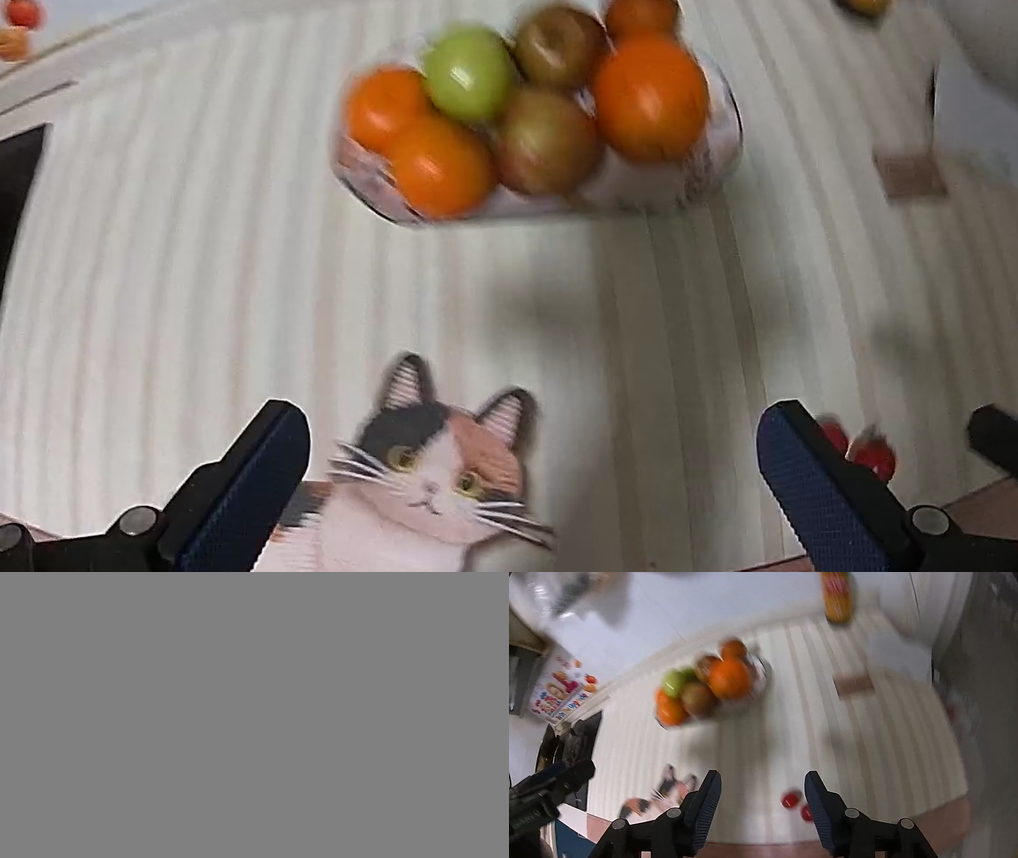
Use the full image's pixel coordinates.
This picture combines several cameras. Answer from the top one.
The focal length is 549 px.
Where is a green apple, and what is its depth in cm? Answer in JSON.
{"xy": [469, 71], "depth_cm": 29.0}
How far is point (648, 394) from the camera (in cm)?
30.3
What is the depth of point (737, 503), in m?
0.274
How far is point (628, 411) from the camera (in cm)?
30.0
